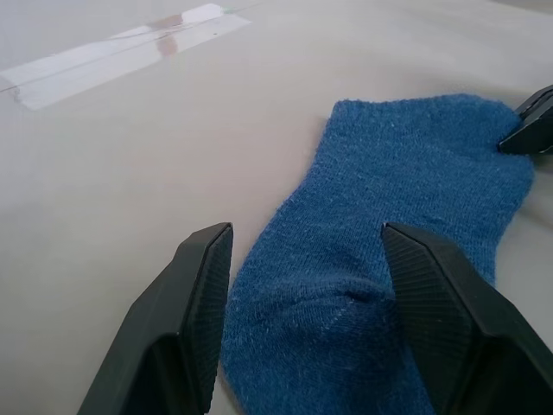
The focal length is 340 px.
* **distance camera to the spot at pixel column 302, row 330 (millimeters):** 92
* **spatial distance the spot at pixel column 302, row 330 to the spot at pixel column 286, row 233 (millimeters):** 40
* **distance camera to the spot at pixel column 437, row 183 (millimeters):** 155
* **depth margin the spot at pixel column 94, row 86 over the spot at pixel column 461, row 161 (millimeters):** 36
* **distance camera to the spot at pixel column 462, row 341 (millimeters):** 62
* **camera-to-spot at pixel column 286, row 233 distance (millimeters):** 124
* **sensor-to-spot at pixel column 443, row 137 distance (millimeters):** 170
* **estimated 3D distance, the spot at pixel column 462, row 341 to the spot at pixel column 437, row 183 (millimeters):** 108
